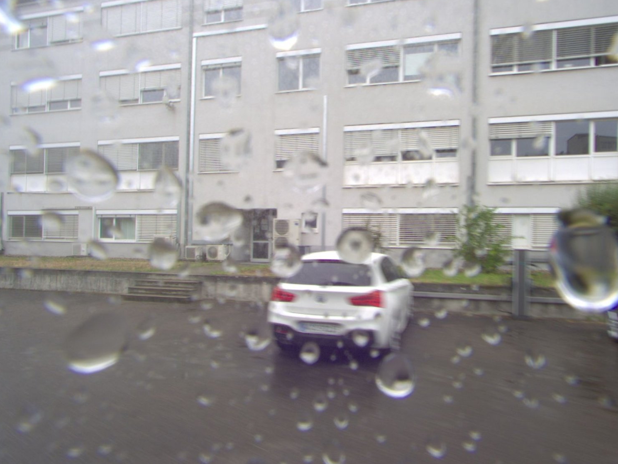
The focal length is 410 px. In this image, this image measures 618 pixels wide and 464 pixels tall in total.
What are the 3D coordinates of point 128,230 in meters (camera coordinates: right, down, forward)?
(-8.28, -0.07, 19.05)

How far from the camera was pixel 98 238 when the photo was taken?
19093 millimetres

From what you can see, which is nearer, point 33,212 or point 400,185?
point 400,185

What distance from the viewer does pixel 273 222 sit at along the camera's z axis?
18369 millimetres

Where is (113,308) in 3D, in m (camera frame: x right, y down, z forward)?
(-4.46, 1.68, 9.43)

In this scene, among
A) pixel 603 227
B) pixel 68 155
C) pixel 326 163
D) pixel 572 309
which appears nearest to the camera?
pixel 572 309

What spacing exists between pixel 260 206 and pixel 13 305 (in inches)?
354

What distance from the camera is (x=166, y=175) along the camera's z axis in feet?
60.0

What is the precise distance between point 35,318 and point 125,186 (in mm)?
11698

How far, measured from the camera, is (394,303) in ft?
18.0

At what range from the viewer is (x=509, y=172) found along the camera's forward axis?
14.2 m

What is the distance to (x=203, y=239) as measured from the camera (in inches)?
686

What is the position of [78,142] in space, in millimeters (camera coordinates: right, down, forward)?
(-10789, -4013, 19556)

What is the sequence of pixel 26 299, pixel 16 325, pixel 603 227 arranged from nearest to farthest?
pixel 16 325
pixel 603 227
pixel 26 299

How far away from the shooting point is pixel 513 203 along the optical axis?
1401 cm

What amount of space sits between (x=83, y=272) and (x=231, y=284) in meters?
4.88

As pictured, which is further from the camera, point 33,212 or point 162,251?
point 33,212

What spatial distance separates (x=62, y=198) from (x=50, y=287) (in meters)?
8.56

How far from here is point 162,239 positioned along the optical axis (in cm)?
1752

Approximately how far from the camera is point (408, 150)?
15.1 metres

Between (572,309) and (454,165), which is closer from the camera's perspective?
(572,309)

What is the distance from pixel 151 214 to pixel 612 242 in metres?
16.8

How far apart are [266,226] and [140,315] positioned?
10.3m
